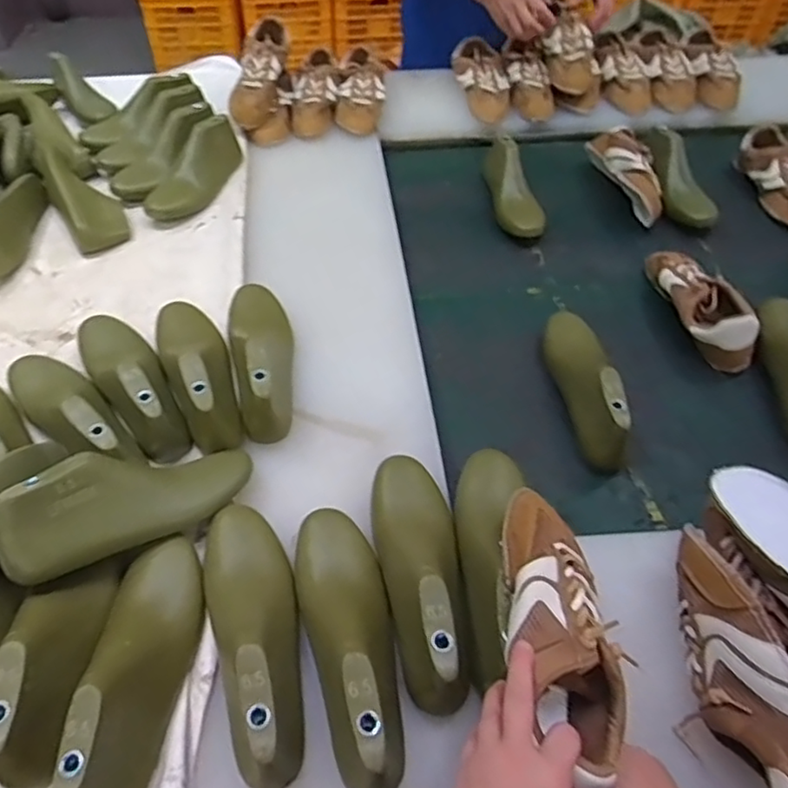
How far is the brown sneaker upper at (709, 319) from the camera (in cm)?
87.1
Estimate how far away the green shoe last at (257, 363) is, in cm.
73.5
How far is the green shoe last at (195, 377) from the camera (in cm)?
71.4
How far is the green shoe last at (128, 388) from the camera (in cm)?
70.9
